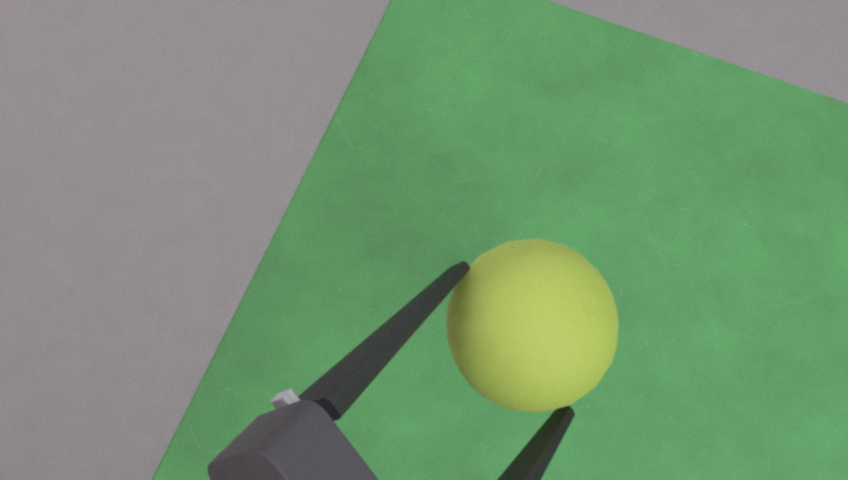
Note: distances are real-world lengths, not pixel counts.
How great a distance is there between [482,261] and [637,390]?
179mm

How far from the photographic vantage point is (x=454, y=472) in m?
0.59

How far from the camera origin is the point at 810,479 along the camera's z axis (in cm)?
58.4

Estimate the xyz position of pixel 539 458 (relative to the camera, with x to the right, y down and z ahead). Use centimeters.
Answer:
(5.0, 9.5, 45.7)

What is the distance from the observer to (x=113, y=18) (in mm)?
1677

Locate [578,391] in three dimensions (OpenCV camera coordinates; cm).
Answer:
(6.8, 6.7, 46.5)

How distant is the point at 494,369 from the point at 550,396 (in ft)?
0.09

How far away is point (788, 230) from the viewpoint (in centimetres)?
63.9

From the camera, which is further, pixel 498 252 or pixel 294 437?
pixel 498 252

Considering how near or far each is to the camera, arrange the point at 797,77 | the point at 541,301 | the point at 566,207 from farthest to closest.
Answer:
the point at 797,77 > the point at 566,207 > the point at 541,301

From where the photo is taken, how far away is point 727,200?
0.65m

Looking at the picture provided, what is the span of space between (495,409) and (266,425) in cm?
23.8

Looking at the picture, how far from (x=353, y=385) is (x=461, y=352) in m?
0.08

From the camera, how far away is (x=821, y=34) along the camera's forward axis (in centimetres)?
166.6

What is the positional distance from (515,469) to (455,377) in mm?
147

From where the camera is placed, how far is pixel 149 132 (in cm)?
160.3

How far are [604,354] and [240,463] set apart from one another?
0.17 metres

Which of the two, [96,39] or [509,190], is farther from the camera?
[96,39]

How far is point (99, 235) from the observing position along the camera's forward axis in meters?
1.54

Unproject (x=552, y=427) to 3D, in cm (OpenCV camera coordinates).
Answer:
(5.8, 8.5, 47.6)

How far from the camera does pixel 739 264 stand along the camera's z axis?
0.63 metres

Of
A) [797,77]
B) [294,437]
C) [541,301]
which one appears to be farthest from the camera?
[797,77]
